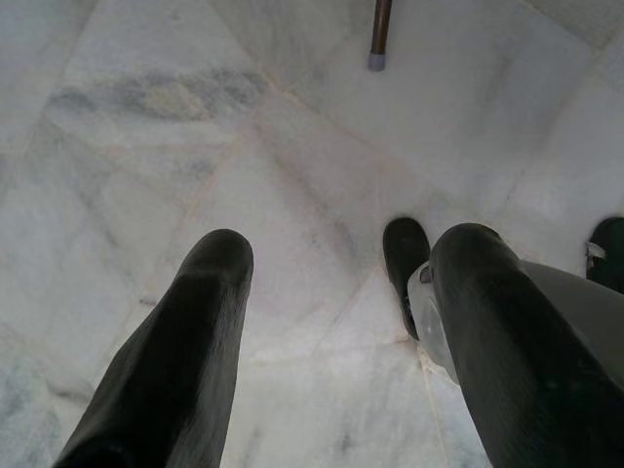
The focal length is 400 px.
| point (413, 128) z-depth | 58.8 centimeters. |
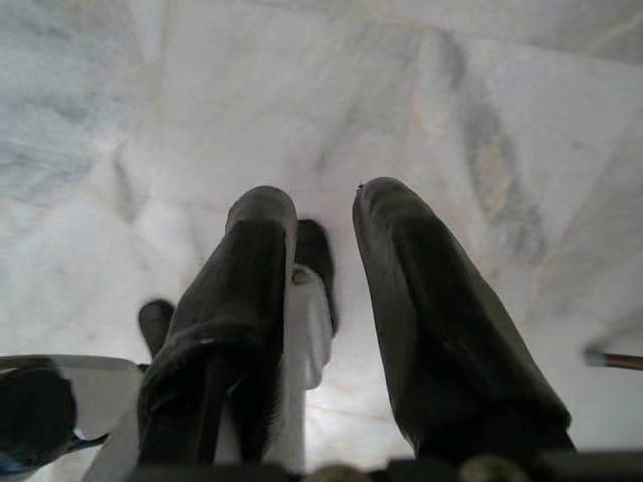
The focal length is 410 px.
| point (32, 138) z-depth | 61.3 centimeters. |
